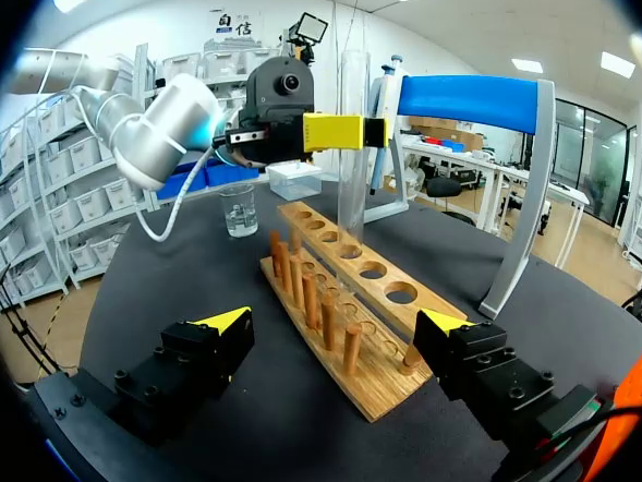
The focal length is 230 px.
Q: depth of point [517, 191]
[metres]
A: 2.514 metres from the camera.
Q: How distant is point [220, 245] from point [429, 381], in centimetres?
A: Best guess: 36.3 centimetres.
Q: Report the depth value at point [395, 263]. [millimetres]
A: It's about 310 millimetres away.
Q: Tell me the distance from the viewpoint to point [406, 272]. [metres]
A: Depth: 0.292 metres.
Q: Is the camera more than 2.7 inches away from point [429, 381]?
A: yep
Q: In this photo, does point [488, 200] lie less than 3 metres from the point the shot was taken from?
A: yep
